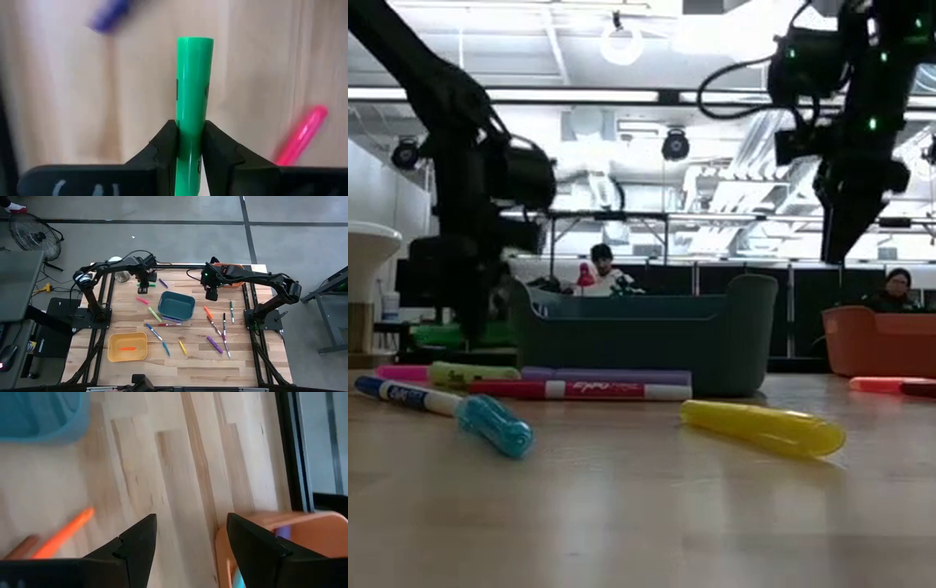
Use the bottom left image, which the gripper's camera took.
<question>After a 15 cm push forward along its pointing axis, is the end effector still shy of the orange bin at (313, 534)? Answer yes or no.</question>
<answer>no</answer>
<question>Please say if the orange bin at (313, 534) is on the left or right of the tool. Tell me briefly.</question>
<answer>Right, I think.</answer>
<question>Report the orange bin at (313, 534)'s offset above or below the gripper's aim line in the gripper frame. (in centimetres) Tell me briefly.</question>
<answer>Move 7.9 cm down.</answer>
